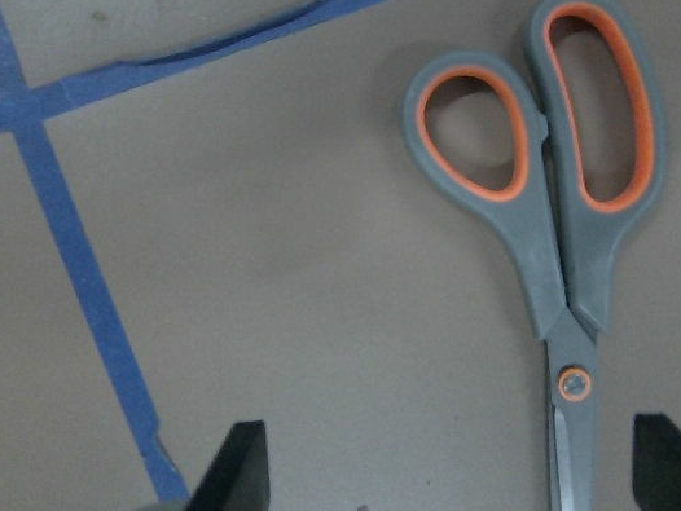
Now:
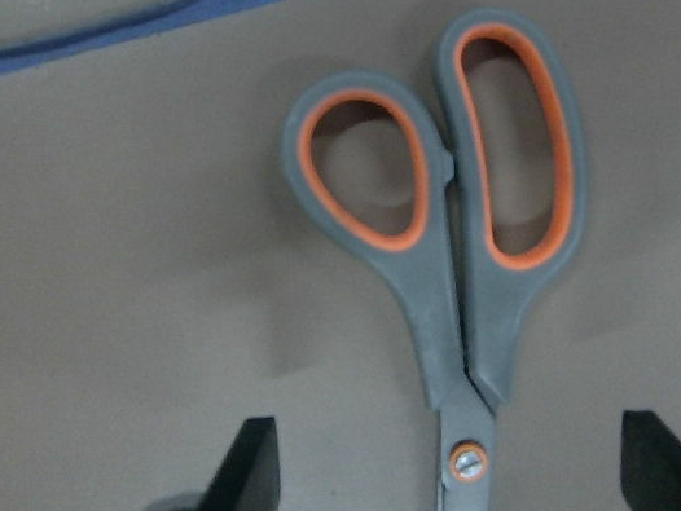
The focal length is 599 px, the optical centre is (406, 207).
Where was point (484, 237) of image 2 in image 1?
[578, 185]
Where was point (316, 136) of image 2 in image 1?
[428, 109]
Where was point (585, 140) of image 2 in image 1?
[660, 98]
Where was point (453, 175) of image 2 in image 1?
[548, 134]
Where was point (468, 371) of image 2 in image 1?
[569, 305]
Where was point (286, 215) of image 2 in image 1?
[405, 178]
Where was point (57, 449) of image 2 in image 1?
[225, 385]
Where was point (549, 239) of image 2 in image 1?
[635, 185]
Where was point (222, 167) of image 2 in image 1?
[350, 141]
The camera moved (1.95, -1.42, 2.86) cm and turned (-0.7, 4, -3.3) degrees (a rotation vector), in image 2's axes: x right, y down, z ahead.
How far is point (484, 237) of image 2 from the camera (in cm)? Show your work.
In image 1: (578, 185)
Lens distortion: small
Corrected for the turn = (578, 185) rotated by (0.7, -4, 3.3) degrees = (535, 187)
Parallax in x = 535 - 484 = 51 px
Pixels from centre = 535 - 406 = 129 px
Depth = (focal length * move right - pixels from centre * move ahead) / parallax = (599 * 1.95 - 129 * 2.86) / 51 = (1168.05 - 368.94) / 51 = 799.11 / 51 = 15.7 cm
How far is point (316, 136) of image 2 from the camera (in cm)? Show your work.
In image 1: (428, 109)
Lens distortion: small
Corrected for the turn = (428, 109) rotated by (0.7, -4, 3.3) degrees = (392, 102)
Parallax in x = 392 - 316 = 76 px
Pixels from centre = 392 - 406 = -14 px
Depth = (focal length * move right - pixels from centre * move ahead) / parallax = (599 * 1.95 - (-14) * 2.86) / 76 = (1168.05 - (-40.04)) / 76 = 1208.09 / 76 = 15.9 cm
